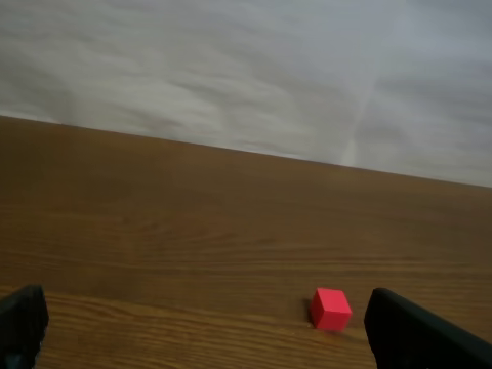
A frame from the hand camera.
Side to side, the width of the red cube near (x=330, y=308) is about 35mm.
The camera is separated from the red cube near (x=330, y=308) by 300mm.
